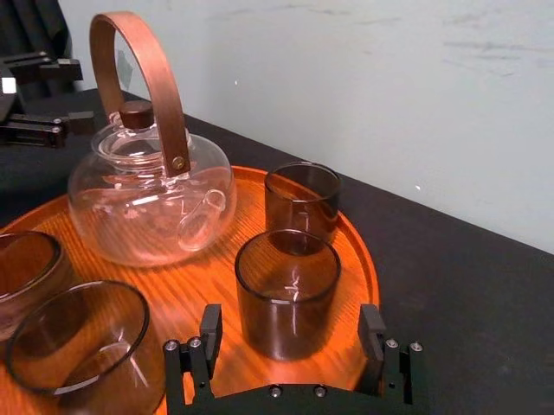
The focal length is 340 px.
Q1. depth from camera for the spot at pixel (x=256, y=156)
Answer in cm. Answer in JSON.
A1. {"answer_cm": 47.3}

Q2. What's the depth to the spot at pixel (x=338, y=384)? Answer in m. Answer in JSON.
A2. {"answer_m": 0.205}

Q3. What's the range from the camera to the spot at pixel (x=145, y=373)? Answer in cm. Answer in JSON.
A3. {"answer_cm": 17.2}

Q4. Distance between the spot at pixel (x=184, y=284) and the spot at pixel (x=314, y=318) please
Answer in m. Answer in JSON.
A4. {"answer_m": 0.122}

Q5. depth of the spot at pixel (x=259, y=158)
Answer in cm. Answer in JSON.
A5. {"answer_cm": 46.8}

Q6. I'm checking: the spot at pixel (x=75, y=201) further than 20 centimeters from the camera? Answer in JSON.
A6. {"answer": true}

